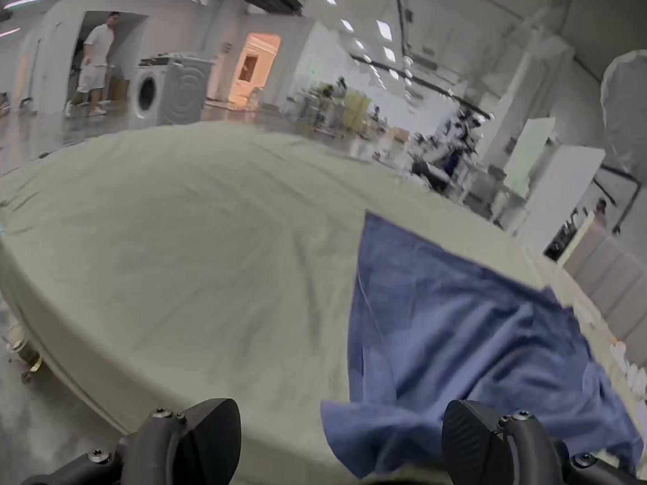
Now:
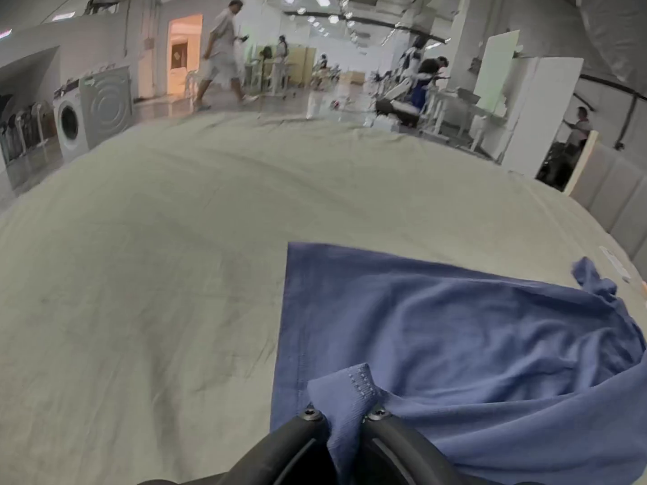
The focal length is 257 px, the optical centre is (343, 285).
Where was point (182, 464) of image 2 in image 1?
[285, 248]
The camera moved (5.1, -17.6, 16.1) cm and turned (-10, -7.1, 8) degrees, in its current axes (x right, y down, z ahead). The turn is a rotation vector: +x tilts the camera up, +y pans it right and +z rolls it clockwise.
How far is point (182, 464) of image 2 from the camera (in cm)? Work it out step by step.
In image 1: (285, 248)
Lens distortion: too large to triangulate
Estimated depth ≈ 9.9 cm
